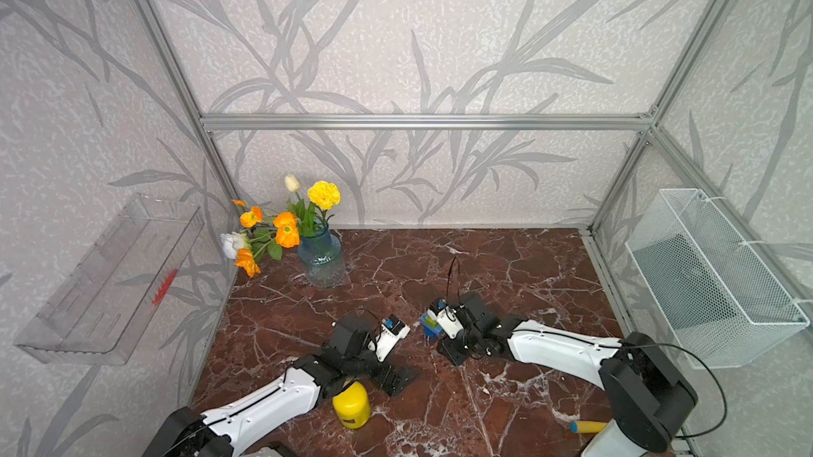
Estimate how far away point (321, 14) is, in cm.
79.1
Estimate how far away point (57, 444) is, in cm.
59.9
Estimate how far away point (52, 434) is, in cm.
59.0
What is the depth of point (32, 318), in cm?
55.5
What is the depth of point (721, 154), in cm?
78.7
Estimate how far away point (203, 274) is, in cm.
101.8
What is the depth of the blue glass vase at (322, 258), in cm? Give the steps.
Actual size ≈ 11.1 cm
Edges: (302, 264), (341, 253)
Size in pixels = √((341 − 302)² + (264 − 253)²) = 41 px
Focal length ≈ 360 px
Distance from the camera = focal length × actual size / size in pixels = 360 × 11.1 / 41 = 97.5 cm
